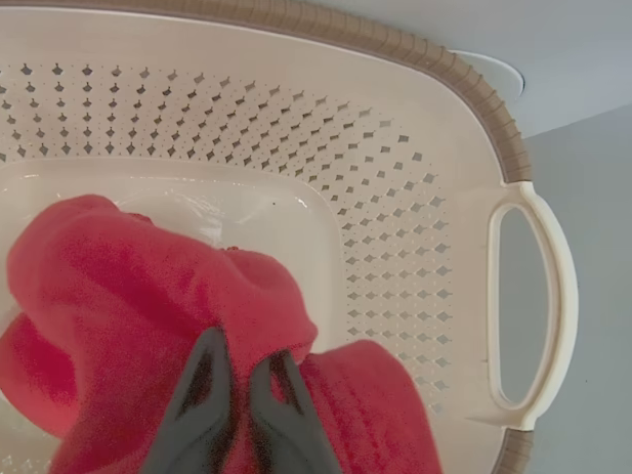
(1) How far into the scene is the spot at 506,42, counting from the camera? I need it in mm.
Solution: Estimated at 235 millimeters.
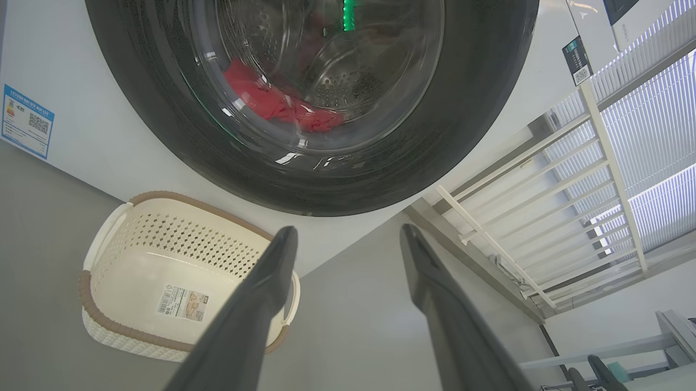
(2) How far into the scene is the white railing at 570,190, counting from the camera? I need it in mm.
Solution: Estimated at 1399 millimeters.
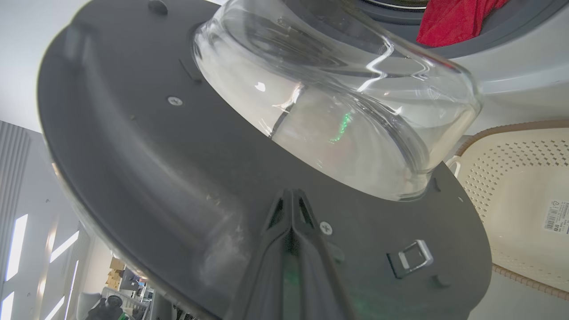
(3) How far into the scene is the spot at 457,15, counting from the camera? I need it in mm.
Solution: Estimated at 291 millimeters.
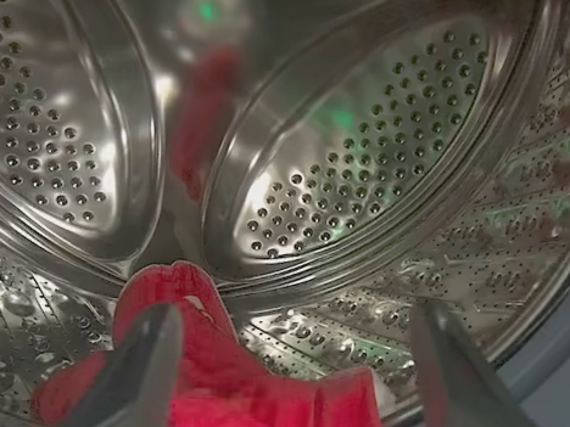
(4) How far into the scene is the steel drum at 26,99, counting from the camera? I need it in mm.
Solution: Estimated at 446 millimeters.
